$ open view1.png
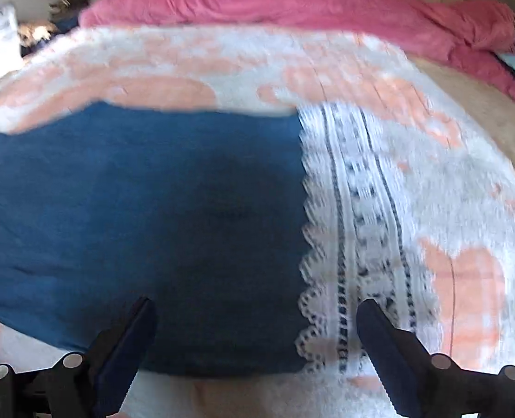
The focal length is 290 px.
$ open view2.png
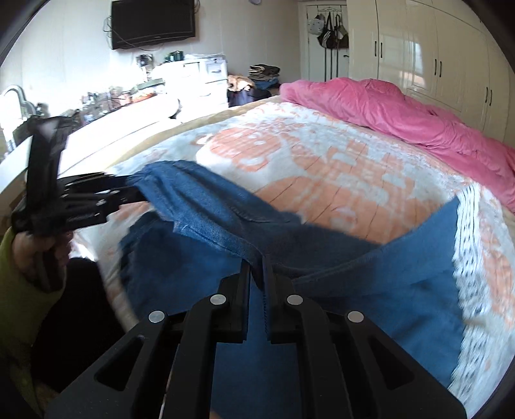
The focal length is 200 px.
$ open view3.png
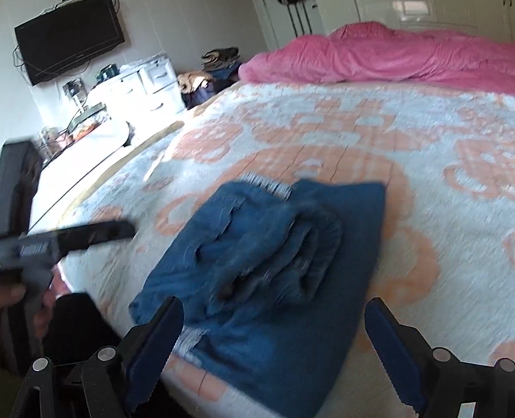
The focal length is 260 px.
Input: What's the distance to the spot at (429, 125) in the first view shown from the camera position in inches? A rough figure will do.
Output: about 11 in
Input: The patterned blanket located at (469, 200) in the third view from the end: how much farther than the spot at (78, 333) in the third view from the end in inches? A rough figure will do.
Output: about 3 in
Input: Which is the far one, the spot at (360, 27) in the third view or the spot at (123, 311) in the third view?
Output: the spot at (360, 27) in the third view
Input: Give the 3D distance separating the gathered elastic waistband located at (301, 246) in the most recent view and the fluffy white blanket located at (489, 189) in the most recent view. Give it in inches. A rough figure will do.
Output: about 10 in
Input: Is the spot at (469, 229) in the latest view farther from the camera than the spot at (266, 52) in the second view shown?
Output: nope
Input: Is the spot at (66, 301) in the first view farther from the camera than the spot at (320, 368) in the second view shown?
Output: yep
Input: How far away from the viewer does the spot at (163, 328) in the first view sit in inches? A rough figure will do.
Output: about 4 in
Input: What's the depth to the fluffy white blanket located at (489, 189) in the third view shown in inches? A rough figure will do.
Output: about 9 in
